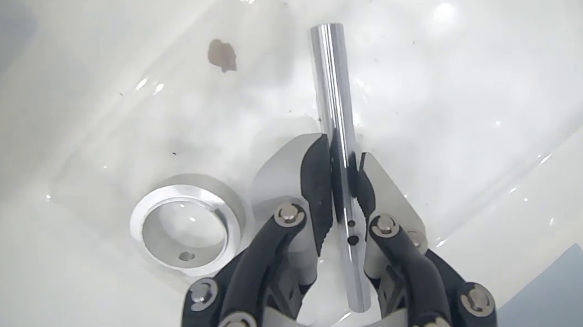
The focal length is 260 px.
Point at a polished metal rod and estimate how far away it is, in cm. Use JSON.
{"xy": [329, 77], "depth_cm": 12.4}
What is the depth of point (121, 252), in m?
0.14
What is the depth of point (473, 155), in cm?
15.1
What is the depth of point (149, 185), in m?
0.13
